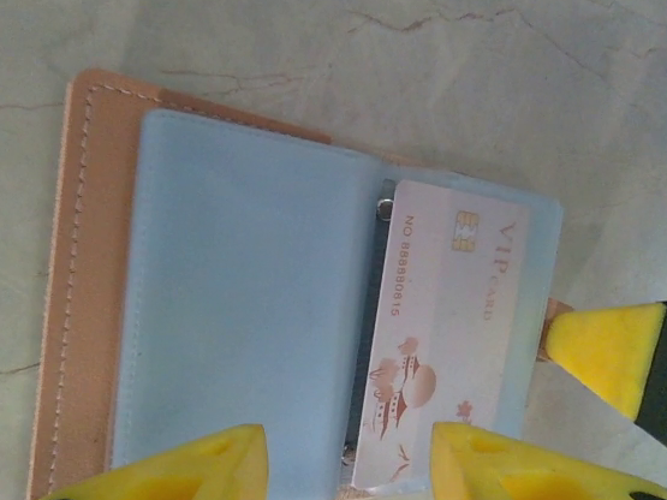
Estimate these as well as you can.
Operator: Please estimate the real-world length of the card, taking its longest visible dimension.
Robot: The length of the card is about 8.5 cm.
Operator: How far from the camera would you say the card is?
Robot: Seen from the camera, the card lies at a depth of 13.4 cm.
